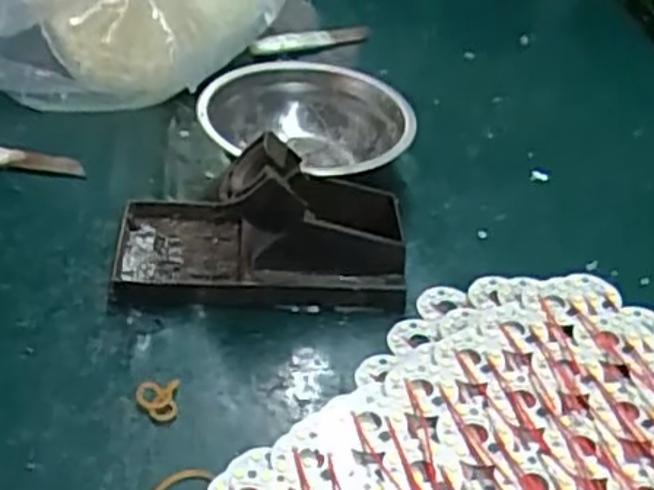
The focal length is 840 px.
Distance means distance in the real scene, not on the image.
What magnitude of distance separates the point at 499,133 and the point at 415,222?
0.428 feet

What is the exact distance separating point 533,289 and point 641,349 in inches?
2.32

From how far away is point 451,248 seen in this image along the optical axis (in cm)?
47.2

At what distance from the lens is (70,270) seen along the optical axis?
0.42 meters

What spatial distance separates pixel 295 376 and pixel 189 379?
0.05 meters

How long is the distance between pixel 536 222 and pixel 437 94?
150 millimetres

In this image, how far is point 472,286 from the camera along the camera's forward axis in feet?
1.44

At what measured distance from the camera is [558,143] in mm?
557

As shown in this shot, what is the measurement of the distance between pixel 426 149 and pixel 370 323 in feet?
0.54

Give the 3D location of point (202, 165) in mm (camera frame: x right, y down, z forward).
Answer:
(-75, -48, 502)

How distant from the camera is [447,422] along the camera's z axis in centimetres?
35.2

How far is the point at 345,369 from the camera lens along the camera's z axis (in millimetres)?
397

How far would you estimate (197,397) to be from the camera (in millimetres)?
376

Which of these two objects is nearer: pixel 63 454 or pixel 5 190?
pixel 63 454

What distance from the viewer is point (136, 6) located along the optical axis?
0.51m

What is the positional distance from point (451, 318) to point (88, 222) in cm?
20.3

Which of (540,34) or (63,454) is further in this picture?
(540,34)

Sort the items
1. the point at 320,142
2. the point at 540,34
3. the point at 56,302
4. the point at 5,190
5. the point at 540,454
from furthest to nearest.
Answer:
the point at 540,34 → the point at 320,142 → the point at 5,190 → the point at 56,302 → the point at 540,454

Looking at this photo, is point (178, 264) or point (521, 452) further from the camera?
point (178, 264)

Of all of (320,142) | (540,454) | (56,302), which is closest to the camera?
(540,454)

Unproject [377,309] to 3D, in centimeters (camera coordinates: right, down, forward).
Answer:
(2.5, 3.3, 42.3)

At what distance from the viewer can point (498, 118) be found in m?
0.60

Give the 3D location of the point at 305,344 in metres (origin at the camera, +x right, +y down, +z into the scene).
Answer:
(-0.010, 0.048, 0.407)
